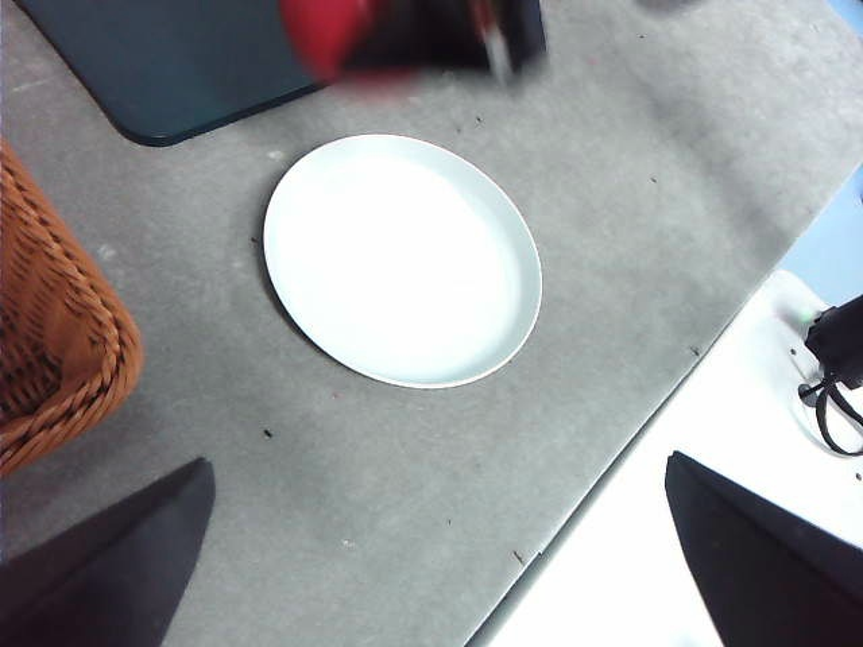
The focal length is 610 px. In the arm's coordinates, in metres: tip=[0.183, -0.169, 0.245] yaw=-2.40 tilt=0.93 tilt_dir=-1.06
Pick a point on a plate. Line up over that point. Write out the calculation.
Plate: at (403, 259)
Where the gripper would land: (314, 602)
Error right in the picture ≈ 0.035 m
Error up in the picture ≈ 0.209 m
Picture right, in the arm's axes = (cos(yaw), sin(yaw)) = (cos(-2.40), sin(-2.40)) = (-0.737, -0.675)
Picture up, in the arm's axes = (-sin(yaw), cos(yaw)) = (0.675, -0.737)
Move = error right × picture right + error up × picture up = 0.035 × (-0.737, -0.675) + 0.209 × (0.675, -0.737) = (0.115, -0.178) m
New position = tip + move = (0.183, -0.169) + (0.115, -0.178) = (0.298, -0.347) m
Length of the move = √(0.115² + (-0.178)²) = 0.212 m
Already lined up (within 0.02 m)? 0.212 ≥ 0.02, so no
